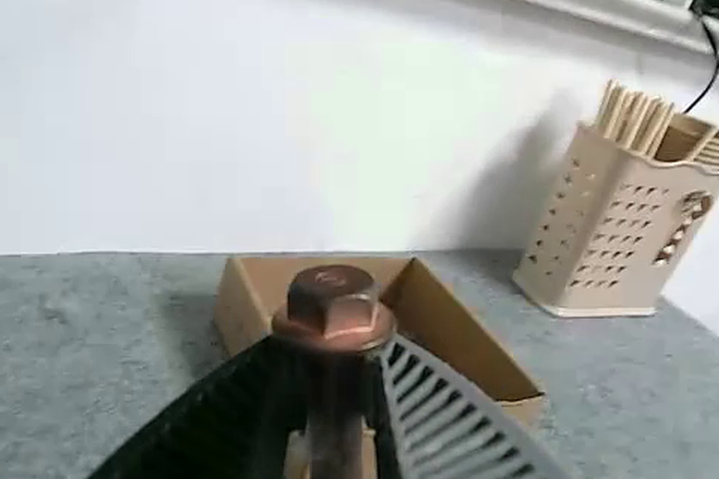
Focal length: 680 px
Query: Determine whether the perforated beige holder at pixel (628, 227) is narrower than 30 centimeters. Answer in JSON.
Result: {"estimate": true}
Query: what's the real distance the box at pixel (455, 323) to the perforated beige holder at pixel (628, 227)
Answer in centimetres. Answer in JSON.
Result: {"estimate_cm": 22.4}
